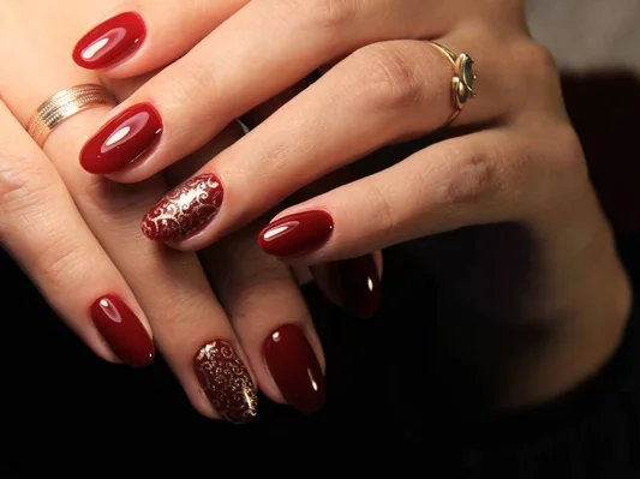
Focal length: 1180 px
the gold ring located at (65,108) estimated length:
1.9 centimeters
